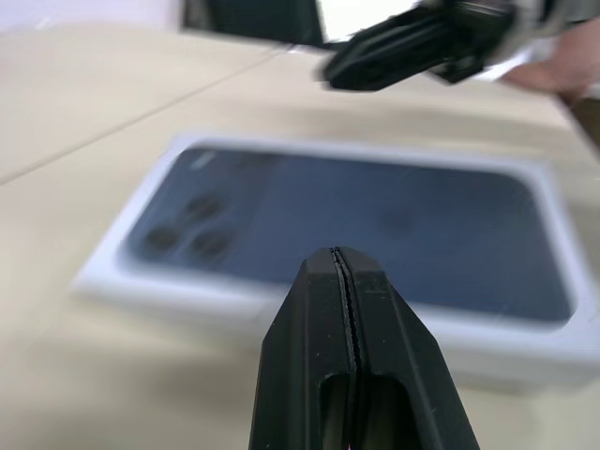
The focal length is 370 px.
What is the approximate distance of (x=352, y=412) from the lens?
0.198ft

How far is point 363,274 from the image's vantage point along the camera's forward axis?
7.6 centimetres

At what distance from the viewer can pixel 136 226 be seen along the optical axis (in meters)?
0.15

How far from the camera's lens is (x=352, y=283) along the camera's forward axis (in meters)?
0.07

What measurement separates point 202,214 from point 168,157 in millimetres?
46

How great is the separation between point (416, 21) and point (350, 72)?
0.141 feet

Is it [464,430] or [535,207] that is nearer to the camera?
[464,430]

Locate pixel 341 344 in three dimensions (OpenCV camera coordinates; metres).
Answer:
(0.007, 0.019, 0.061)

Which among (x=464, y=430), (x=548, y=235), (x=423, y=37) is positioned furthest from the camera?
(x=423, y=37)

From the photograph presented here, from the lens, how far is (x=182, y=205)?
0.508ft

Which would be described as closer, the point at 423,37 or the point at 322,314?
the point at 322,314

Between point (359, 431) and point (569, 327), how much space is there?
3.46 inches

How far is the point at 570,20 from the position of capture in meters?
0.20

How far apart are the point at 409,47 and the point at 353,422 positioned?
0.599 feet

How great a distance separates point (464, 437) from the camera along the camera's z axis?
0.169 feet

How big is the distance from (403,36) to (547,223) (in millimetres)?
114

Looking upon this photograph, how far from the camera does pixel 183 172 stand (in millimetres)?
169

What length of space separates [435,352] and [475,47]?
0.18m

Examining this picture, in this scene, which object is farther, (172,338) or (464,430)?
(172,338)

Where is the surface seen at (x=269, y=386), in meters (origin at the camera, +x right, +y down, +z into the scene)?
(-0.005, 0.025, 0.058)

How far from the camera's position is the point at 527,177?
0.511 feet

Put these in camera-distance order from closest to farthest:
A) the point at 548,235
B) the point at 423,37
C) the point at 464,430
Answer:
1. the point at 464,430
2. the point at 548,235
3. the point at 423,37

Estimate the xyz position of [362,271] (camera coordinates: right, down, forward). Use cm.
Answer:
(1.3, 0.9, 7.6)
